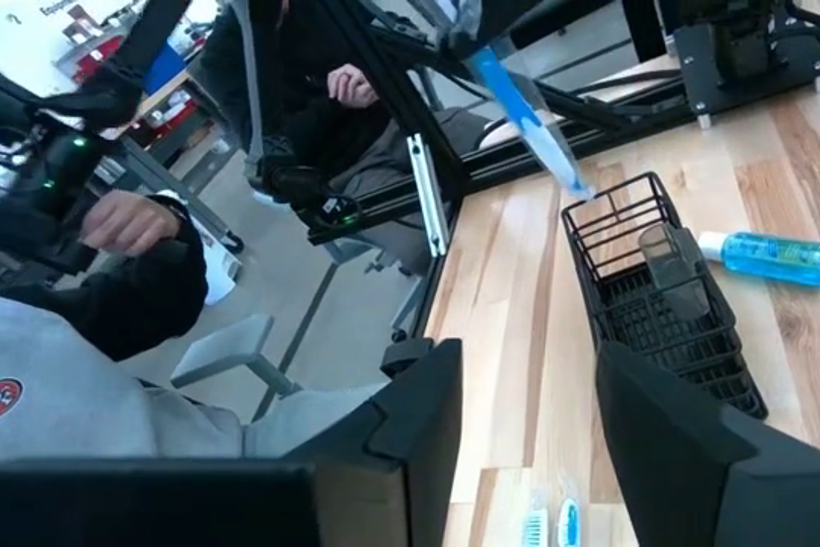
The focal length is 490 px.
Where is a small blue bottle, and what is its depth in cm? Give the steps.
Pixel: (761, 256)
Edge pixels: (762, 278), (768, 235)
Size in pixels = √((768 - 762)² + (278 - 235)²) = 43 px
Physical size ≈ 3.2 cm
Depth = focal length × physical size / size in pixels = 490 × 3.2 / 43 = 36.5 cm
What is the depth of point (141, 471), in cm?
3.5
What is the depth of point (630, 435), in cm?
8.3
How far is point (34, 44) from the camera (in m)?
2.877
